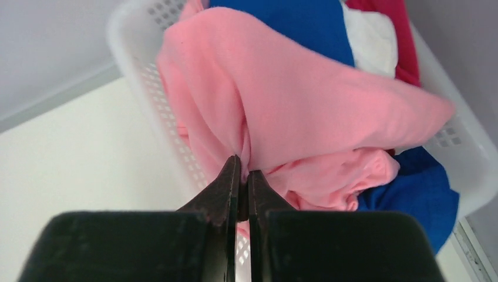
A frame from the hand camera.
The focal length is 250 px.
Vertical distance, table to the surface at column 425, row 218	11 cm
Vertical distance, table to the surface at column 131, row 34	10 cm
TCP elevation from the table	20 cm
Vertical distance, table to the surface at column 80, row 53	4 cm
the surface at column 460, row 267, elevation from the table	0 cm
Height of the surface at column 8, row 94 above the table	3 cm
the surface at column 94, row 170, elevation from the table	0 cm
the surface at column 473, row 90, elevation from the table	8 cm
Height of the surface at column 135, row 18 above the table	10 cm
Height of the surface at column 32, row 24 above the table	11 cm
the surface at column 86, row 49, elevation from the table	4 cm
